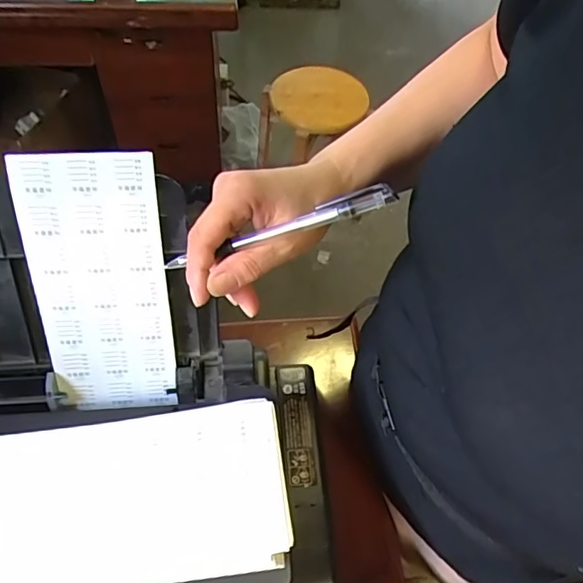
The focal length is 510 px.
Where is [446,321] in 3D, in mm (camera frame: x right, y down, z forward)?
(87, 17, 289)

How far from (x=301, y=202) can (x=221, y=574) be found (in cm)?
27.6

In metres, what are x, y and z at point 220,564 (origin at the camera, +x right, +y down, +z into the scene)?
(-0.053, 0.203, 0.381)

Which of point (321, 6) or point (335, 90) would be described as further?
point (321, 6)

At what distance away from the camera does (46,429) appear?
414 mm

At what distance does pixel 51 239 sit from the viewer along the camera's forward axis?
1.385ft

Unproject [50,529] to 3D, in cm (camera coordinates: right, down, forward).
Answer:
(-18.4, 18.1, 39.1)

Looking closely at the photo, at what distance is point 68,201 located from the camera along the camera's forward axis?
0.410 m

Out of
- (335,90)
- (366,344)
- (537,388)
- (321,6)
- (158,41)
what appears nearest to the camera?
(537,388)

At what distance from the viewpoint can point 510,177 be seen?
9.91 inches

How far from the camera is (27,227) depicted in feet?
1.373

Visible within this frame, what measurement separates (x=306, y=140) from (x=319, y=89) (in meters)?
0.158

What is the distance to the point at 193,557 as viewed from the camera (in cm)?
38.4

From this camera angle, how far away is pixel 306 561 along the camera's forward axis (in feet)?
1.455

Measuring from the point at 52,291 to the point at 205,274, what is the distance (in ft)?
0.610

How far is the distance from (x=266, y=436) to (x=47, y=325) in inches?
8.65

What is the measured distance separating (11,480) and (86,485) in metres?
0.057

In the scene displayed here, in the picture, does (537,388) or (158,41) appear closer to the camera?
(537,388)

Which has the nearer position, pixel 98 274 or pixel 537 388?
pixel 537 388

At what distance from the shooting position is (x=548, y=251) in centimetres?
23.4

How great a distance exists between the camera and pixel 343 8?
8.498 feet

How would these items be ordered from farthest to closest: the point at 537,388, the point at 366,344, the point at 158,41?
the point at 158,41 > the point at 366,344 > the point at 537,388
